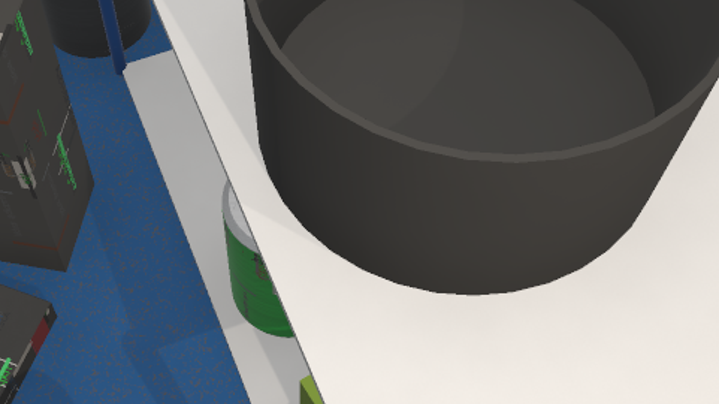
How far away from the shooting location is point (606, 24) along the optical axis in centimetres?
49.0

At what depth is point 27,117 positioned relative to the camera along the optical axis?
0.596 m

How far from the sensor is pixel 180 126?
2.521 ft

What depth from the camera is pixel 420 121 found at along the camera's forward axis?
1.512 ft

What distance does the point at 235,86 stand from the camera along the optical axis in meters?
0.471

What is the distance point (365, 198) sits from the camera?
38.3cm
